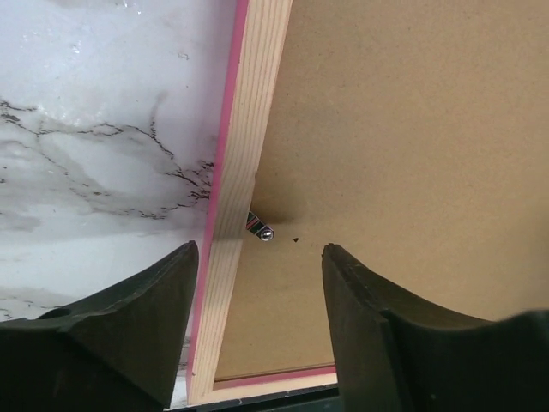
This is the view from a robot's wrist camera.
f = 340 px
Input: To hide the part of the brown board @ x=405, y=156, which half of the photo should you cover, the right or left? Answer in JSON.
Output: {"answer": "right"}
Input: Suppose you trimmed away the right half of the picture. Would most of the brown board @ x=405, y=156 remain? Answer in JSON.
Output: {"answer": "no"}
